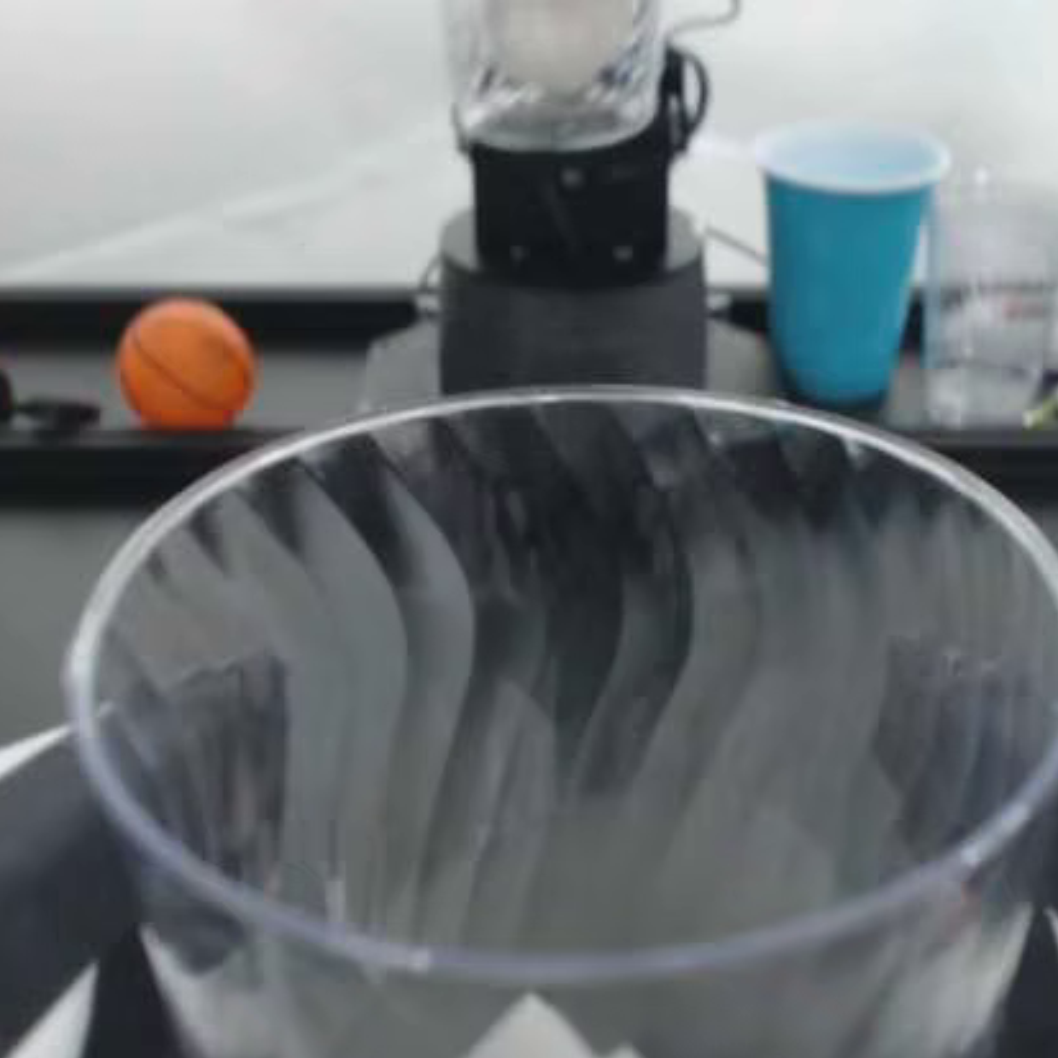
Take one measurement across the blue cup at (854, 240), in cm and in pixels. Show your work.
Actual size ≈ 13.7 cm
Opposite edges: (854, 126), (854, 400)
Size in pixels = 400 − 126 = 274 px
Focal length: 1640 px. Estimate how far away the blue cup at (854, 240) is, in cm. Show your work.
Depth = focal length × actual size / size in pixels = 1640 × 13.7 / 274 = 82.0 cm
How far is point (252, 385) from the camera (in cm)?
78.3
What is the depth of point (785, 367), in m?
0.837
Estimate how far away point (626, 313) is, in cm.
68.5
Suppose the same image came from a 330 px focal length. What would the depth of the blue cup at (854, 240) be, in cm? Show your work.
Depth = focal length × actual size / size in pixels = 330 × 13.7 / 274 = 16.5 cm
